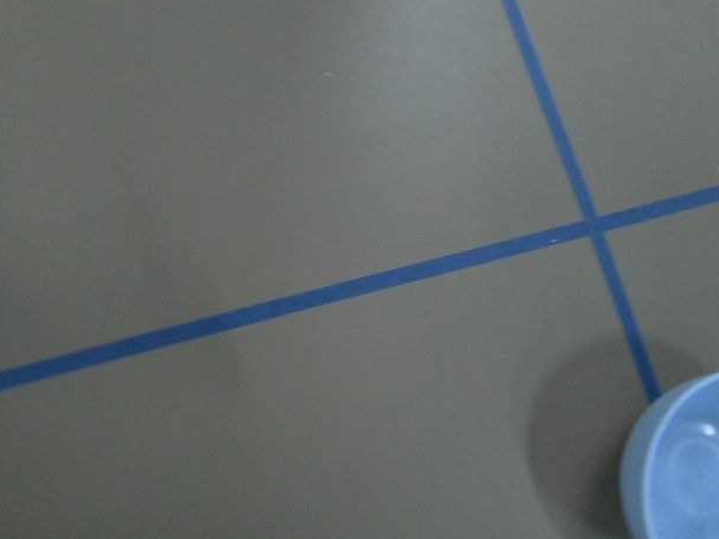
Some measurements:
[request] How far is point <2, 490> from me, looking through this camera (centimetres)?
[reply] About 28.0 centimetres
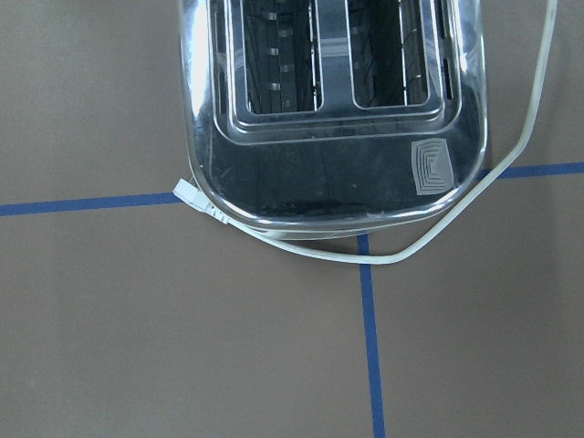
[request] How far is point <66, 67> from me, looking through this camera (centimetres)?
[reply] About 39.9 centimetres
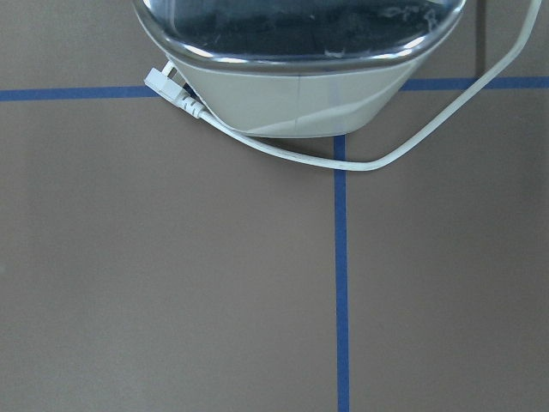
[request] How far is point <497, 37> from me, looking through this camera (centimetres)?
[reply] About 34.4 centimetres
